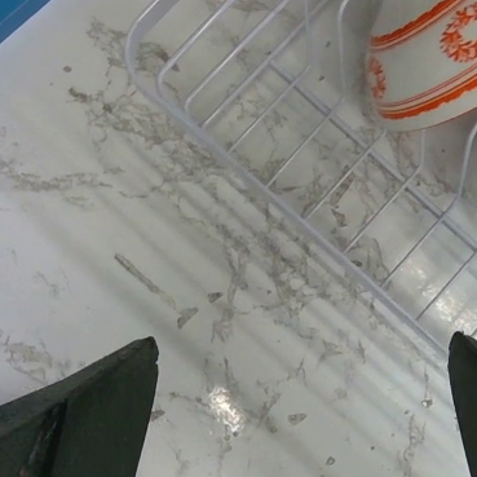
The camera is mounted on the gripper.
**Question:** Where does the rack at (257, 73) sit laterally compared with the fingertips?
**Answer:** Left by 0.029 m.

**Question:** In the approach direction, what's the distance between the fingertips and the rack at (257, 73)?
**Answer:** 0.226 m.

